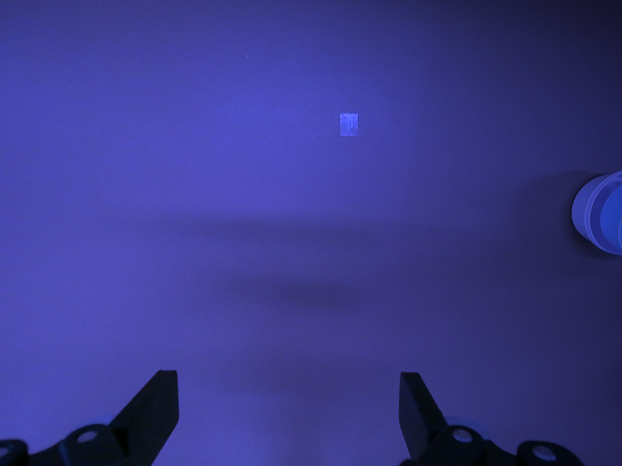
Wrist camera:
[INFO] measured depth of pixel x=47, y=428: 61.4 cm
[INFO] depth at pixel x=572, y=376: 60.8 cm
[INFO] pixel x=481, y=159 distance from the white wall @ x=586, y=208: 15.6 cm
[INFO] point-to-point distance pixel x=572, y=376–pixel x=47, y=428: 86.5 cm
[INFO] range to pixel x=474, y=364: 60.0 cm
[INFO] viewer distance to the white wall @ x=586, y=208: 51.3 cm
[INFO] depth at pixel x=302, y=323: 58.0 cm
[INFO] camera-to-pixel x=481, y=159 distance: 53.1 cm
